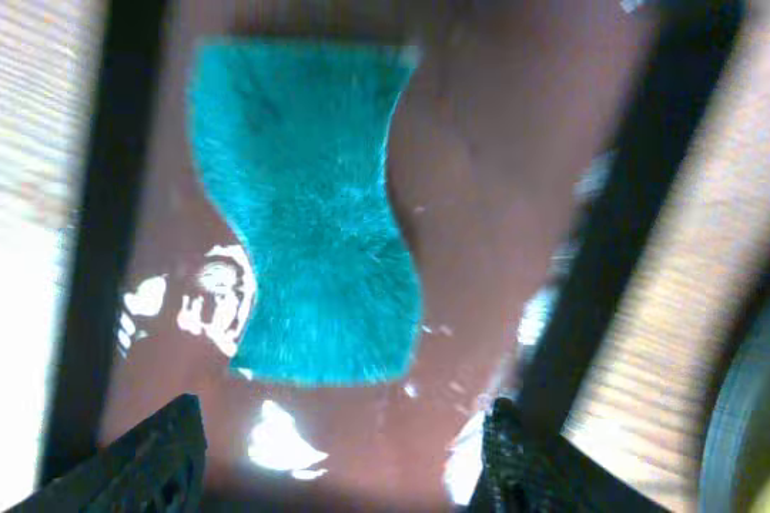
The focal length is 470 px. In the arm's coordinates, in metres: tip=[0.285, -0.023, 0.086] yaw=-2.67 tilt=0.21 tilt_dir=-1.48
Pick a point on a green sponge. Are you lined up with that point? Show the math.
Green sponge: at (322, 214)
Going straight down, the gripper lands at: (323, 276)
Error right in the image: about -0.002 m
Error up in the image: about 0.028 m
Image right, in the arm's axes = (cos(yaw), sin(yaw)) = (cos(-2.67), sin(-2.67)) = (-0.891, -0.454)
Image up, in the arm's axes = (-sin(yaw), cos(yaw)) = (0.454, -0.891)
Move = error right * image right + error up * image up = -0.002 * (-0.891, -0.454) + 0.028 * (0.454, -0.891) = (0.014, -0.024) m
Target = tip + move = (0.285, -0.023) + (0.014, -0.024) = (0.299, -0.047) m
Length of the move = sqrt(0.014^2 + (-0.024)^2) = 0.028 m
Lined up (within 0.02 m)? 0.028 >= 0.02, so no
